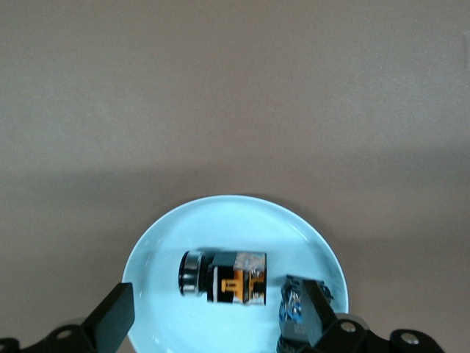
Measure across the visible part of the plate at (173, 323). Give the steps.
Real size ~ 17.6 cm
Edges: (124, 274), (342, 274)
Apparent size = 342 - 124 = 218 px
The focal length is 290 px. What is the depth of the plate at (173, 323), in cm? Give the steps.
Depth = focal length * real size / apparent size = 290 * 17.6 / 218 = 23.4 cm
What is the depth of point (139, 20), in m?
0.224
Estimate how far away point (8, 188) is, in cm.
25.1
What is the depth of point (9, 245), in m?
0.259
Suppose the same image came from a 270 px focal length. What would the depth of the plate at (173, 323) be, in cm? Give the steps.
Depth = focal length * real size / apparent size = 270 * 17.6 / 218 = 21.8 cm
